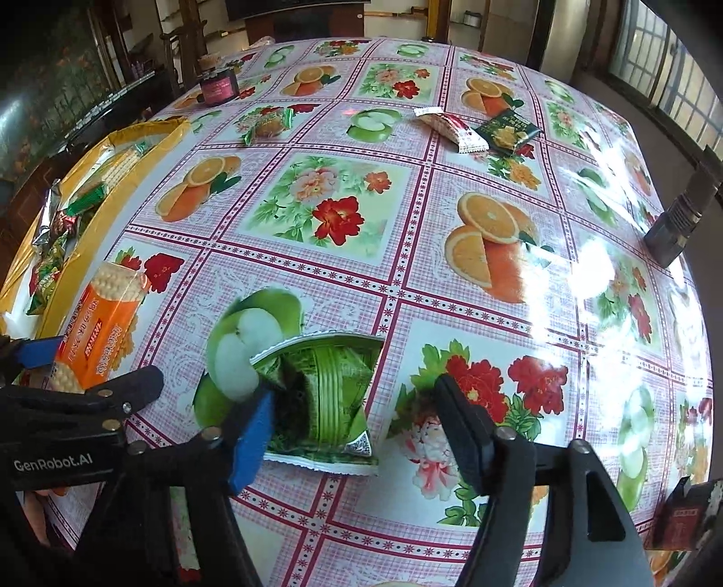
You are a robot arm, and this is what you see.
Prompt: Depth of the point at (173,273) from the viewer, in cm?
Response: 15.2

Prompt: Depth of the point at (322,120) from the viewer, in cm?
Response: 23.4

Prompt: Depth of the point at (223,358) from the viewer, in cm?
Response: 12.6

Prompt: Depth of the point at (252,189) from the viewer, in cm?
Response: 18.5

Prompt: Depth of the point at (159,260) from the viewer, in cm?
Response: 15.8

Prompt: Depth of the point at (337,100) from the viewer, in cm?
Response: 26.3

